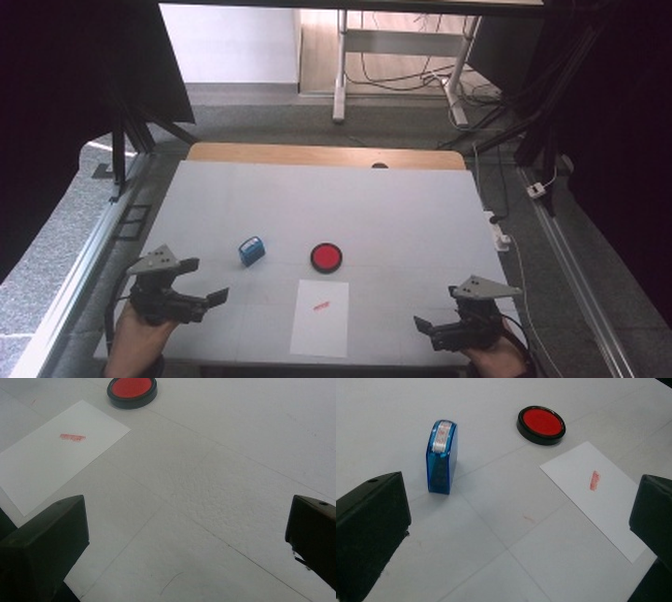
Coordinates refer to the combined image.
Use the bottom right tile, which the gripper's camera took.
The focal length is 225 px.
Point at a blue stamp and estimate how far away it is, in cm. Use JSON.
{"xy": [440, 456], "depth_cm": 18.6}
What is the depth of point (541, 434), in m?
0.293
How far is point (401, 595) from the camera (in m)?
0.170
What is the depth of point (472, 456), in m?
0.264
